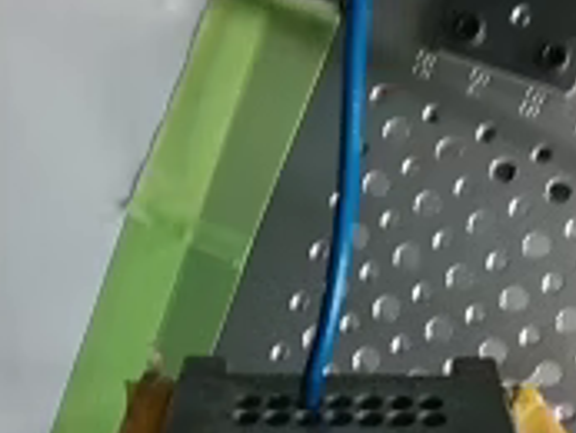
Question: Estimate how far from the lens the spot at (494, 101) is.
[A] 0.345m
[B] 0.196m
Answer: A

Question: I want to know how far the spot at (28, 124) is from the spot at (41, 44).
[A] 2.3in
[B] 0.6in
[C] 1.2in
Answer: C

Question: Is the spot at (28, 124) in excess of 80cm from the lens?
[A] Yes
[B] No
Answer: B

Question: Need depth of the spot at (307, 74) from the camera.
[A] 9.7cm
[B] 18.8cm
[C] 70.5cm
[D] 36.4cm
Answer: D

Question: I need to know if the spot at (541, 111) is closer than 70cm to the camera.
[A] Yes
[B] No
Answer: A

